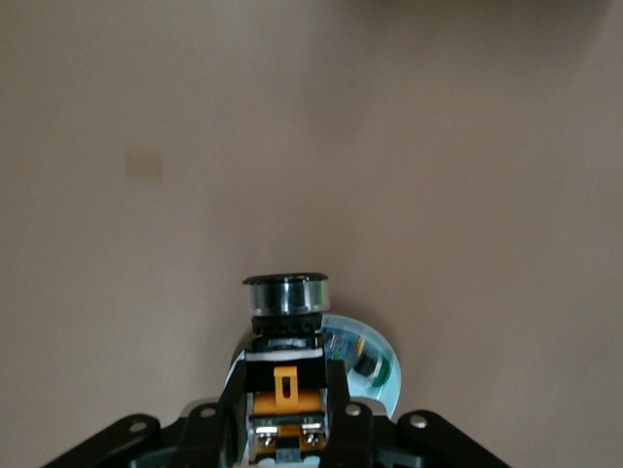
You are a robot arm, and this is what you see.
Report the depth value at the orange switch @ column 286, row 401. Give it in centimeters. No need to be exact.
It's about 13 cm away.
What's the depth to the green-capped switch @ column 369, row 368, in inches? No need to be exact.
The green-capped switch @ column 369, row 368 sits about 15 in away.
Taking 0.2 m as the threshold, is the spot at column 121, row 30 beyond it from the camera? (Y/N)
Y
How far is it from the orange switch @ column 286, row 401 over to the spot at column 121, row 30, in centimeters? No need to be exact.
The distance is about 31 cm.
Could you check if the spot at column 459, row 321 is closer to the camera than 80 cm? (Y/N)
Y
